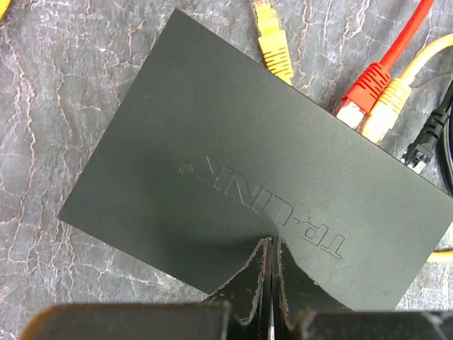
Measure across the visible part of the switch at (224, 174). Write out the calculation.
Real span ≈ 15.7 cm
Endpoints: (116, 113), (412, 280)
Span in the image = √((412 − 116)² + (280 − 113)²) = 340 px
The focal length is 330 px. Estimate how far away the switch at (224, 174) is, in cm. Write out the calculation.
Depth = focal length × real span ÷ span in the image = 330 × 15.7 ÷ 340 = 15.2 cm
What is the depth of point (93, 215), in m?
0.139
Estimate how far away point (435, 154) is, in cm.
19.5
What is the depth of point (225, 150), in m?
0.143
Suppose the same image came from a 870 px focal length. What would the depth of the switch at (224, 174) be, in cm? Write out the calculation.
Depth = focal length × real span ÷ span in the image = 870 × 15.7 ÷ 340 = 40.2 cm
